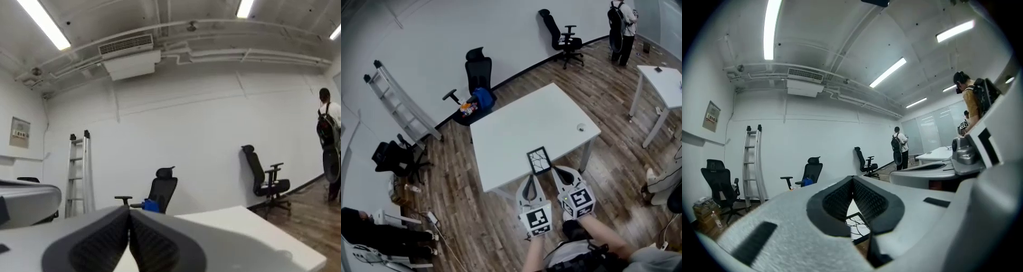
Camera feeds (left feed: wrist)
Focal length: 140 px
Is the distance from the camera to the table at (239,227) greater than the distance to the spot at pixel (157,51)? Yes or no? No
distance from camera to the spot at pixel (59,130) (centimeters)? Roughly 228 centimeters
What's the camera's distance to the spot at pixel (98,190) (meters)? Roughly 2.12 meters
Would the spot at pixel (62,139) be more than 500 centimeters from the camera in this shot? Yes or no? No
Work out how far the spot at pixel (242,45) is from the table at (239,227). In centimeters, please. Roughly 372 centimeters
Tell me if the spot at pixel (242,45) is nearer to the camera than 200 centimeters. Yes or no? No
